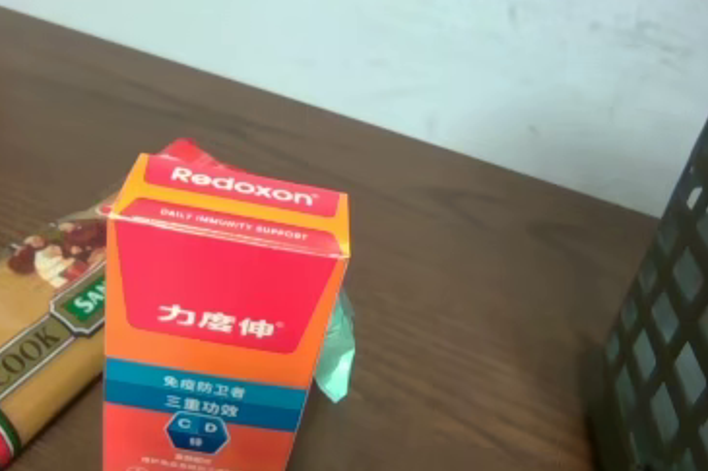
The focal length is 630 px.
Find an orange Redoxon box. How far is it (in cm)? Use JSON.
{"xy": [227, 237], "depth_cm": 17.5}
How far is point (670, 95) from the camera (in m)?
0.534
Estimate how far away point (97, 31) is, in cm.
66.1
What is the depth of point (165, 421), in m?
0.221
